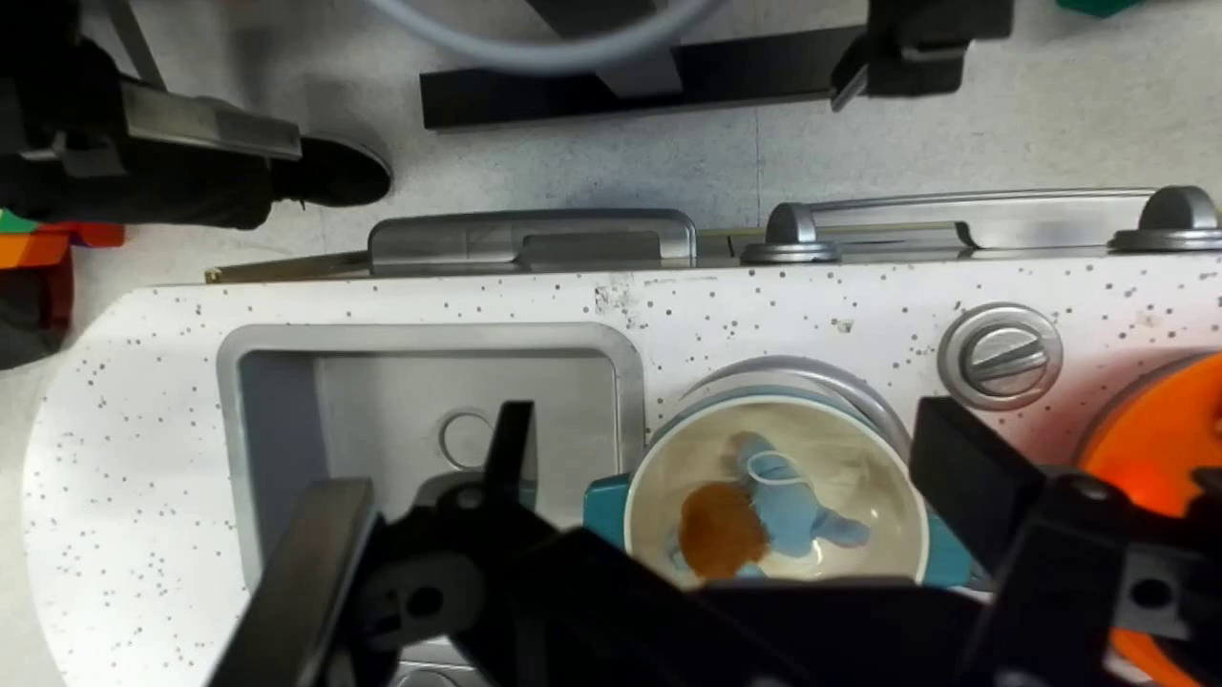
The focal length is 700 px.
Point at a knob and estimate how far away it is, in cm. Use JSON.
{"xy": [999, 354], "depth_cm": 33.1}
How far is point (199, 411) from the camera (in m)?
0.429
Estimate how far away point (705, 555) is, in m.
0.314
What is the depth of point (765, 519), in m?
0.323
